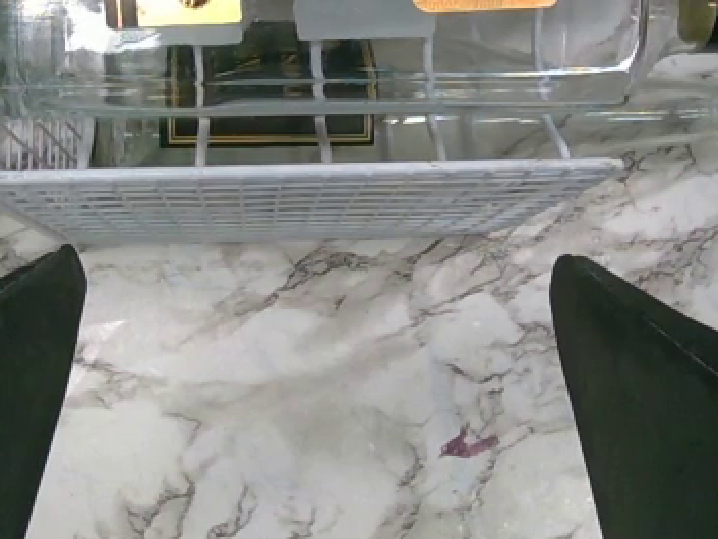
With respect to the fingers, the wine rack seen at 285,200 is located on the left.
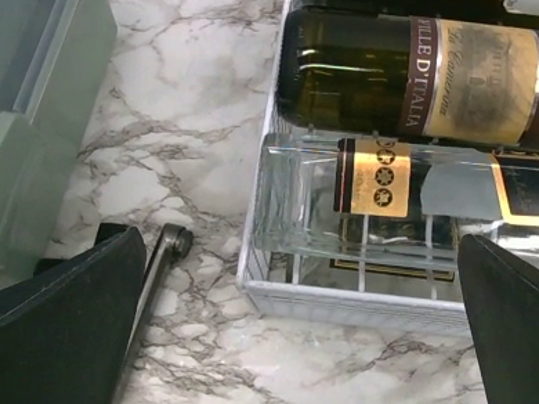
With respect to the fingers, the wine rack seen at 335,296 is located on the right.
